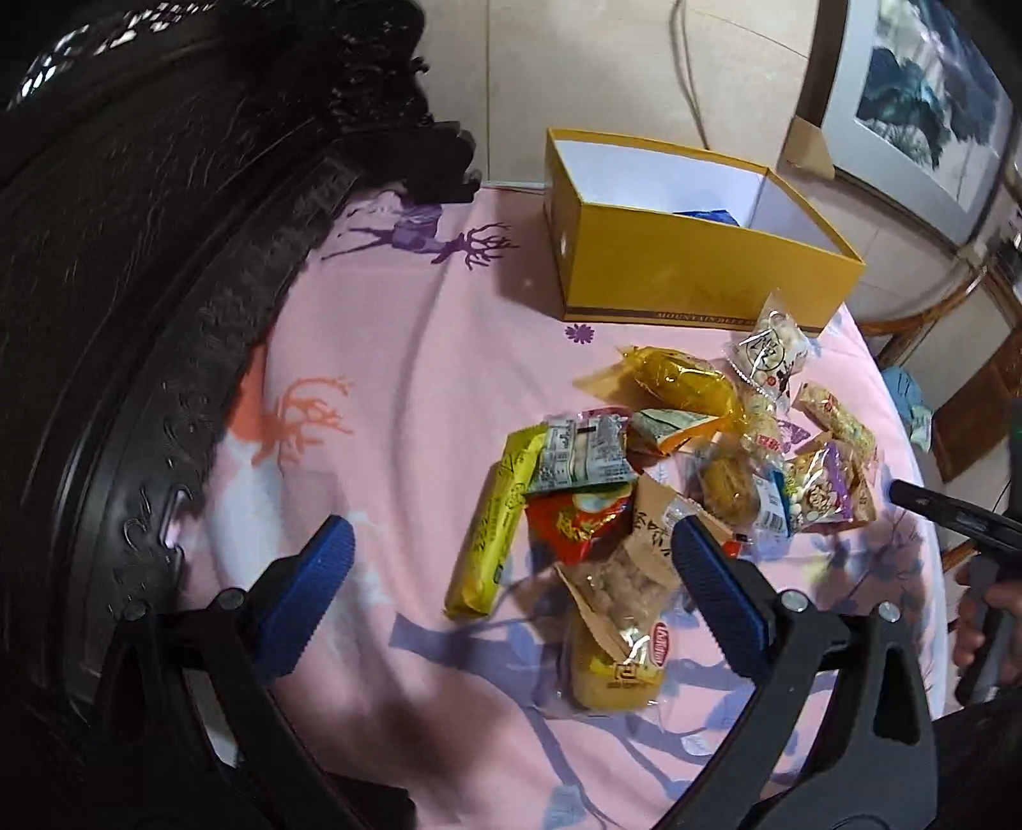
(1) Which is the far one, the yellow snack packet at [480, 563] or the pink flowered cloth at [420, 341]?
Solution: the pink flowered cloth
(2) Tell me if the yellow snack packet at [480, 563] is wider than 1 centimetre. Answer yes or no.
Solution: yes
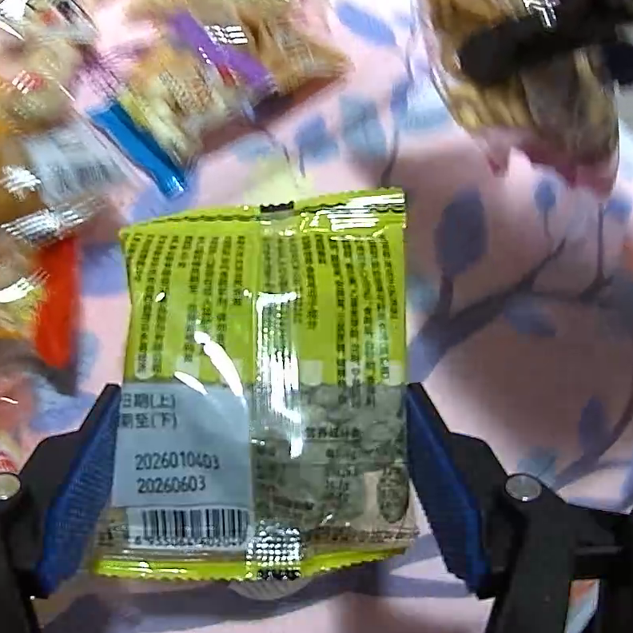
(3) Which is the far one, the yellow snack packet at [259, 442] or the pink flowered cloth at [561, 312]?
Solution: the pink flowered cloth
